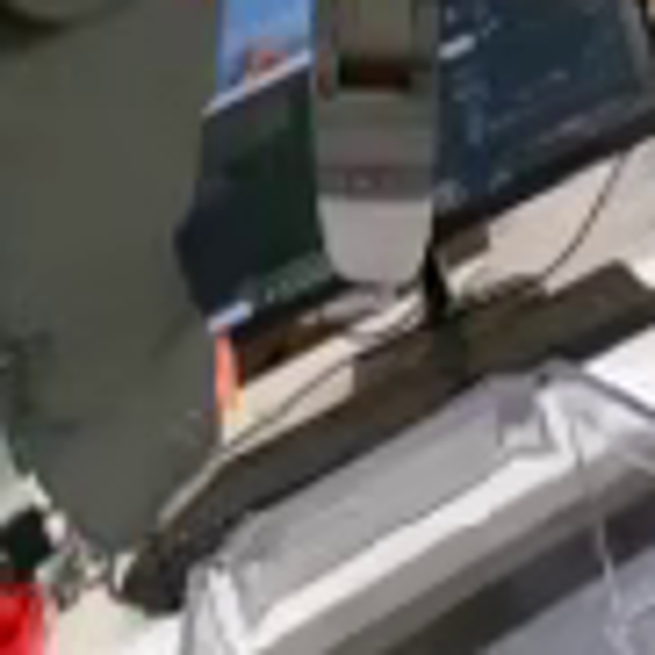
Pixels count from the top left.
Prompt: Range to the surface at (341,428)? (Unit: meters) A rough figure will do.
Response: ~0.83 m.

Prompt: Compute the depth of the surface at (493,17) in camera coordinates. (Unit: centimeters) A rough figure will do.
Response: ~94 cm.

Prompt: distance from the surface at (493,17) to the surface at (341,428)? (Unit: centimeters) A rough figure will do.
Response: ~34 cm.

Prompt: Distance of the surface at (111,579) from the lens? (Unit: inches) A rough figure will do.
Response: ~33 in.

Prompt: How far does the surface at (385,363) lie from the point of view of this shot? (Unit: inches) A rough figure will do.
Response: ~39 in.

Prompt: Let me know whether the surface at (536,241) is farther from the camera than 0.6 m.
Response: Yes.

